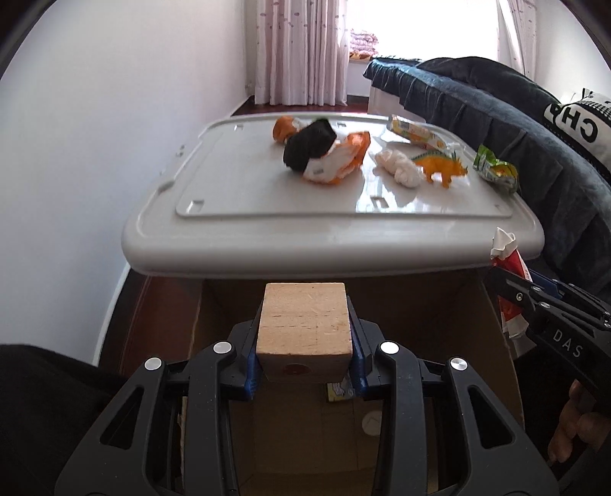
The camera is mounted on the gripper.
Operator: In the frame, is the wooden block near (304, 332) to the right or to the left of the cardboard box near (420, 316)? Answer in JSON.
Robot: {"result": "left"}
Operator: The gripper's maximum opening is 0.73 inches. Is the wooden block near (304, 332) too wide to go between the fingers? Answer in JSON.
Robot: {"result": true}
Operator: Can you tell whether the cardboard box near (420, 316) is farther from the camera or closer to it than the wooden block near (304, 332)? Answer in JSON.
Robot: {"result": "farther"}
